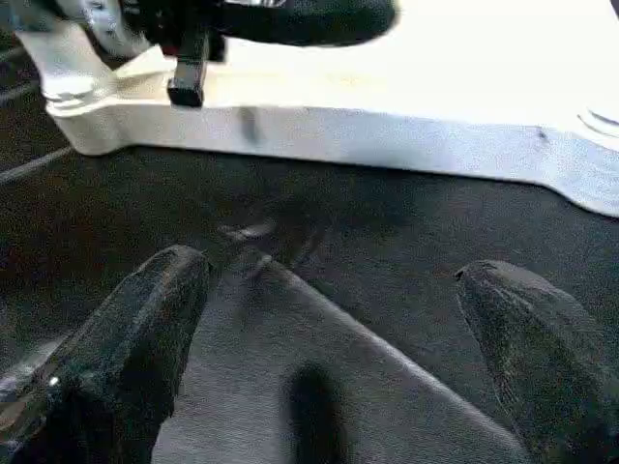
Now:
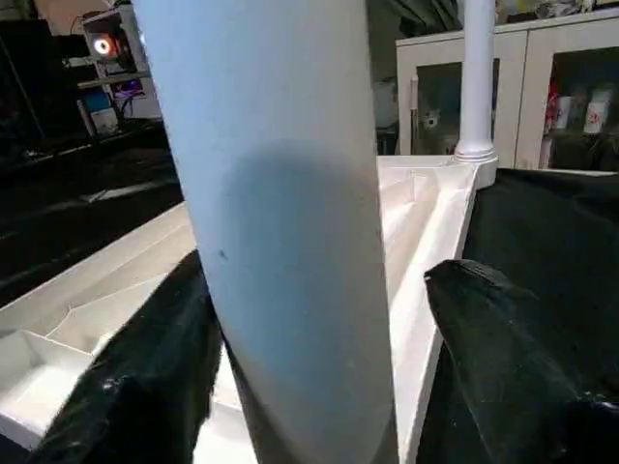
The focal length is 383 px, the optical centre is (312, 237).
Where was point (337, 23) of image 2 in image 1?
out of view
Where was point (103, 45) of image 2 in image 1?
out of view
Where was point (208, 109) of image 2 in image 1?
out of view
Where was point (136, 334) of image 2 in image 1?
on the gripper
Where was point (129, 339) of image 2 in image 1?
on the gripper
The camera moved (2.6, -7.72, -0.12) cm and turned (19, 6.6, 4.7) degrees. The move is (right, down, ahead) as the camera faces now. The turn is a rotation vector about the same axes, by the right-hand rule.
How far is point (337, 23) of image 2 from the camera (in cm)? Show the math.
In image 1: out of view, so can't triangulate
Estimated depth: about 5.8 cm
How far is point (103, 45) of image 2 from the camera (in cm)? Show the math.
In image 1: out of view, so can't triangulate
Estimated depth: about 161.7 cm
